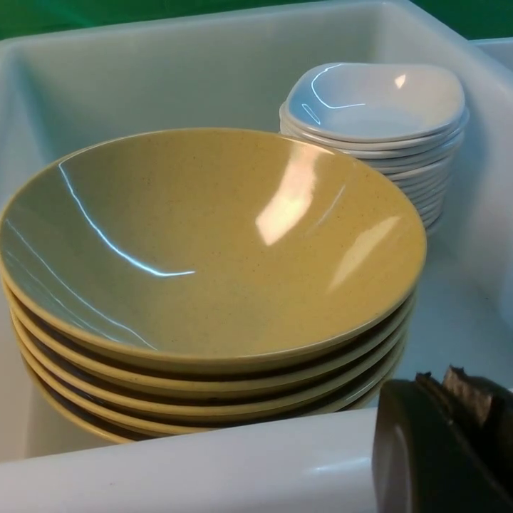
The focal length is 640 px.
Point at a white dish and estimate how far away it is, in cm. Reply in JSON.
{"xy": [355, 102], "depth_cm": 51.4}
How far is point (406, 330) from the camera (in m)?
0.329
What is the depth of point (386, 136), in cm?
46.9
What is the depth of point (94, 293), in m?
0.392
